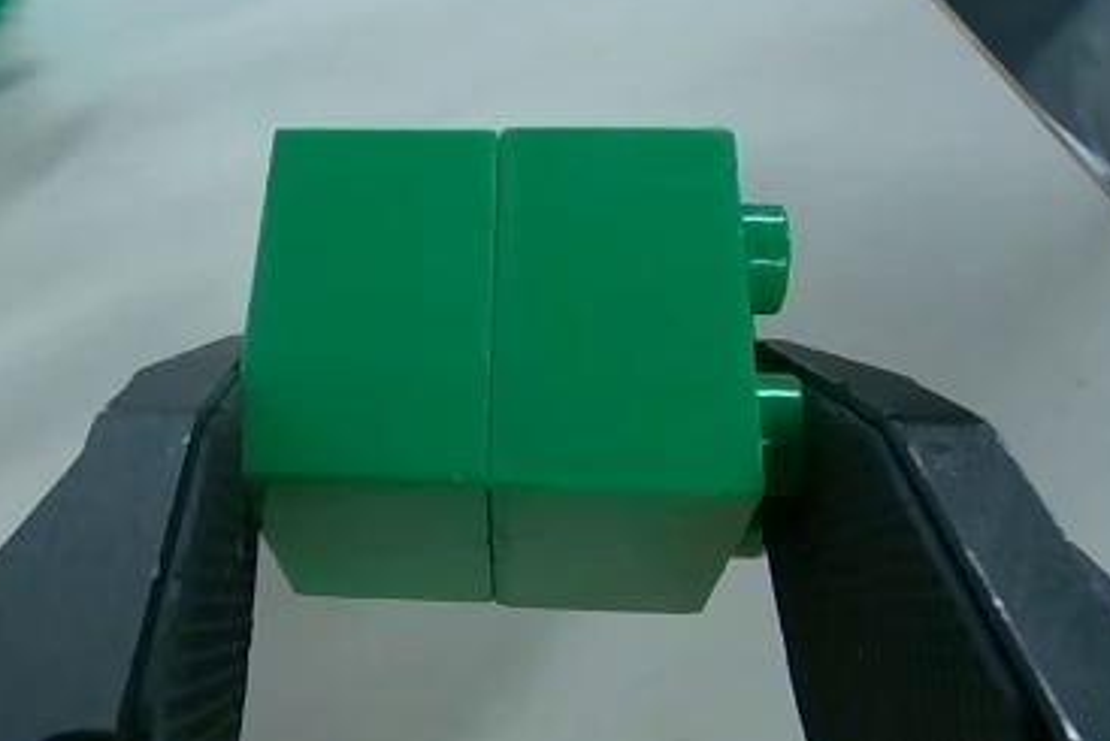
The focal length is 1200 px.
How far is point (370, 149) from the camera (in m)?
0.101
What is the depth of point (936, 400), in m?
0.084
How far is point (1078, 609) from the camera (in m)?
0.063
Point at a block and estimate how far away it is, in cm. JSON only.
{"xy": [367, 355], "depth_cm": 9.2}
